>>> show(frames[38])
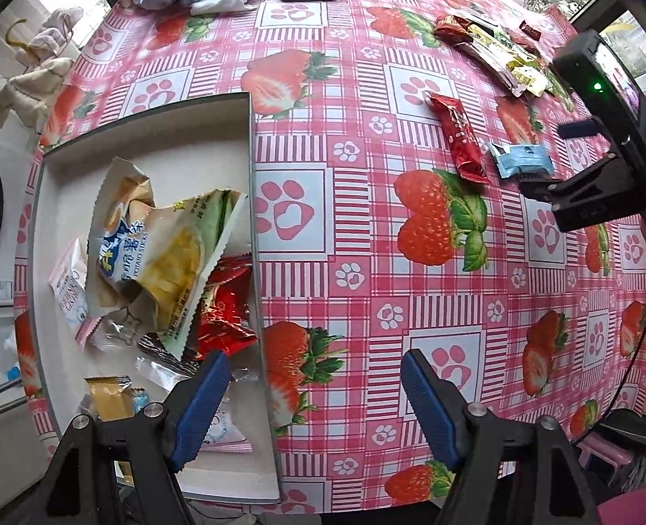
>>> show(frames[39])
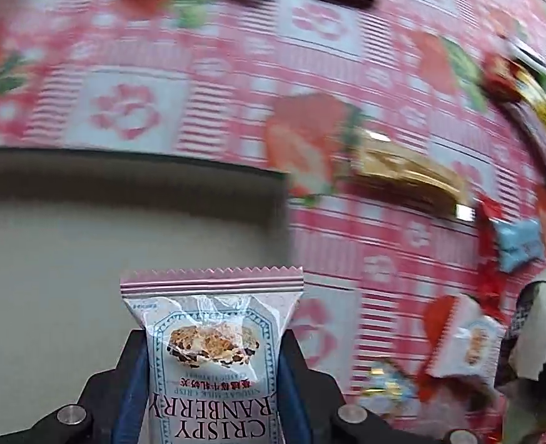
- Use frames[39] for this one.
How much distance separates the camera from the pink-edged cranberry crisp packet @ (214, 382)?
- About 10.1cm
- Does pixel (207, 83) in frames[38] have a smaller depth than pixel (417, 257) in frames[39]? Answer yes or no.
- Yes
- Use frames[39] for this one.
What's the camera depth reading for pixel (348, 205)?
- About 27.1cm
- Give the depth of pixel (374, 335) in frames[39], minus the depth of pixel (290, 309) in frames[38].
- 5.3cm
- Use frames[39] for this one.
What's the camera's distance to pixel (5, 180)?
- About 21.1cm
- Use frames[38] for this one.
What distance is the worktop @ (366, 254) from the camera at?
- About 20.4cm
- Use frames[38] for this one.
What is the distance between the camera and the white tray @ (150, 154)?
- About 19.3cm
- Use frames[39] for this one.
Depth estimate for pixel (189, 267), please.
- About 23.1cm
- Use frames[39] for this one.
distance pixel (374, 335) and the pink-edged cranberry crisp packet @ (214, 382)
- About 17.4cm
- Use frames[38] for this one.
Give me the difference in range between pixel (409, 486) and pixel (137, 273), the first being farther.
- About 6.3cm
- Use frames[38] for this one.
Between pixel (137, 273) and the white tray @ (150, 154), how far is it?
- About 13.2cm
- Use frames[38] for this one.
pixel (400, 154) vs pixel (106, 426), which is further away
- Pixel (400, 154)
